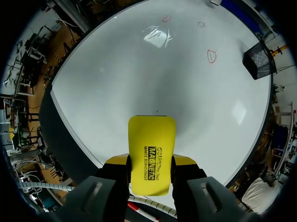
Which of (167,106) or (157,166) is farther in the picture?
(167,106)

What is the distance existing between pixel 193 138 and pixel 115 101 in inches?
6.06

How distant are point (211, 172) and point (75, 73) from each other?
39.6cm

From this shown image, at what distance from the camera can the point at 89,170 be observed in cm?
16.9

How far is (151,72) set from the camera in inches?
6.49

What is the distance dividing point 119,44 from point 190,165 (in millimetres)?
244

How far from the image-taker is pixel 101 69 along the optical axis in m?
0.17

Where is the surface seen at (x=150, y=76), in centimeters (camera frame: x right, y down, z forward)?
(-0.1, -6.4, 16.5)

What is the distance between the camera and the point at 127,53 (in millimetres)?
168

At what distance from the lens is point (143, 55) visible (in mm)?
166

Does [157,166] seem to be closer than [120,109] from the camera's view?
Yes

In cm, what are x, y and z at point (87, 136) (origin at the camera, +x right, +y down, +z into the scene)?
(-13.3, 4.9, 17.0)

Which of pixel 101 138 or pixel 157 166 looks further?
pixel 101 138

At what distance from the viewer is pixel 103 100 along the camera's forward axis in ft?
0.55

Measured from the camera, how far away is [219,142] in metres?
0.16

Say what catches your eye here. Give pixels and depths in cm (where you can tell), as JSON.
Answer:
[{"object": "cup", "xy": [258, 60]}, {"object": "eraser", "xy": [153, 155], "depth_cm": 8.8}]

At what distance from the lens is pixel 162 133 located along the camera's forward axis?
91 millimetres
